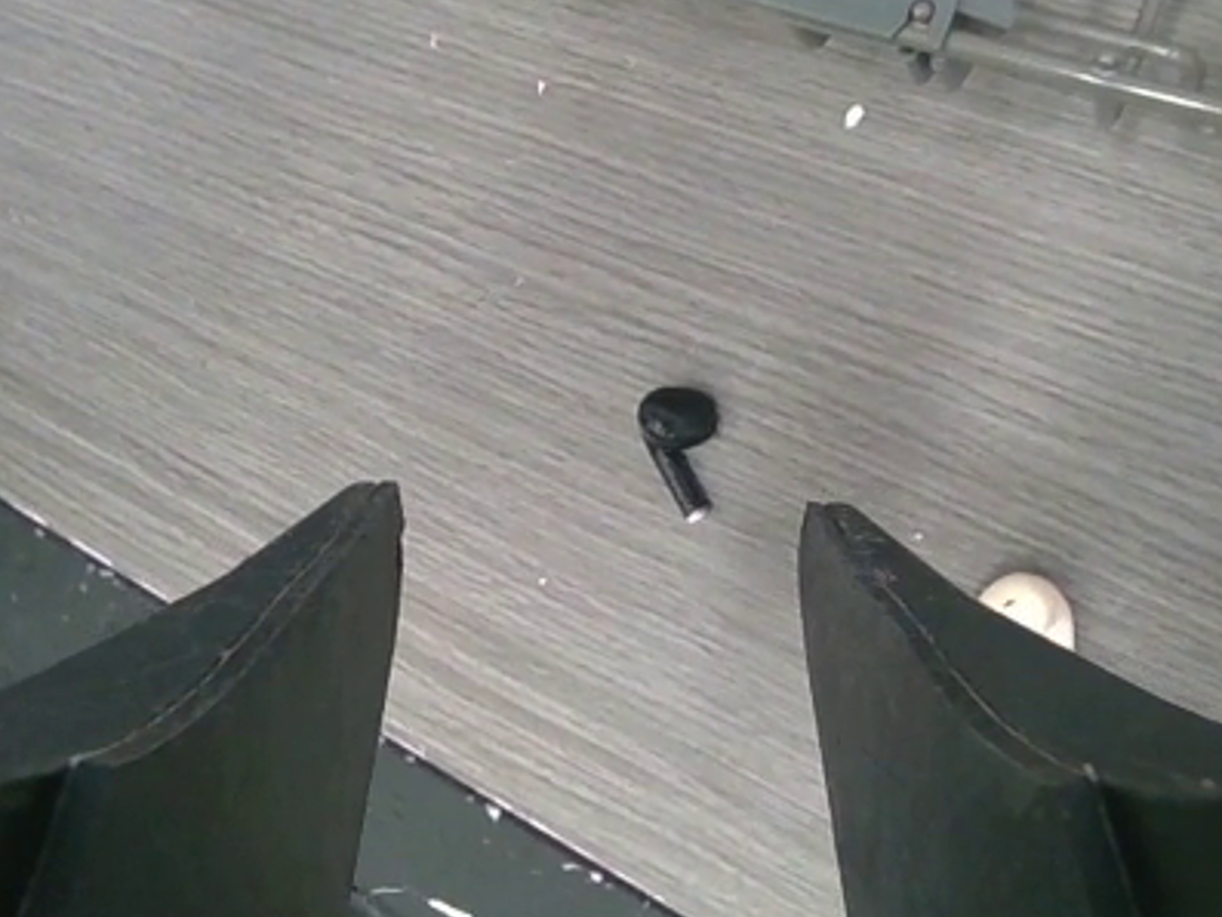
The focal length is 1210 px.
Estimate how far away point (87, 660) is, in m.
0.093
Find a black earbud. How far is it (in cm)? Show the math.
Location: (678, 413)
Endpoints: (678, 389), (678, 509)
Apparent size = 509 − 389 = 120 px
Actual size ≈ 2.8 cm
Depth = focal length × actual size / apparent size = 1210 × 2.8 / 120 = 28.2 cm
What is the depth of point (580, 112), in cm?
30.1
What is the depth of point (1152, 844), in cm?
5.3
